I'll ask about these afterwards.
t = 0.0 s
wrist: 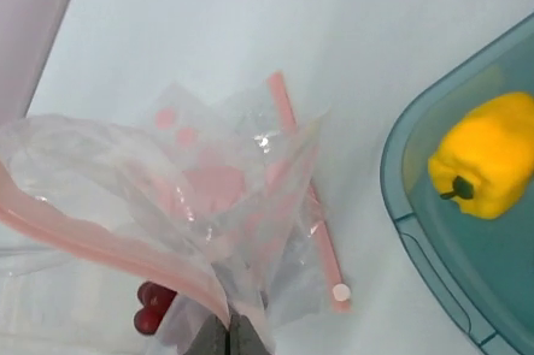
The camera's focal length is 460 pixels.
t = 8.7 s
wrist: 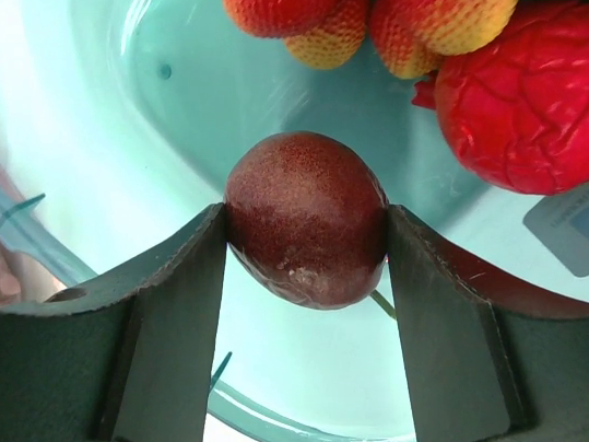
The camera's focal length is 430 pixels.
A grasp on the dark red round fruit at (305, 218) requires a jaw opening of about 5.3 cm.
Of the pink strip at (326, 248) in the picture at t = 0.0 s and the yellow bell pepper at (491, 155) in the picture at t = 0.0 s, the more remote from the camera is the pink strip.
